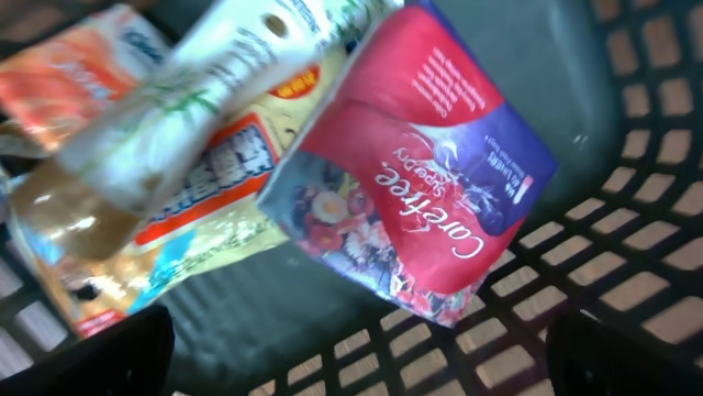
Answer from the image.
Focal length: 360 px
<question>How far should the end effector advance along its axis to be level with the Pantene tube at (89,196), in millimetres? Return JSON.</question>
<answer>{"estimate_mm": 55}</answer>
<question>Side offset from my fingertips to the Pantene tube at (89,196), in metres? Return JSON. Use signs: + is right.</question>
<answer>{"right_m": -0.103}</answer>
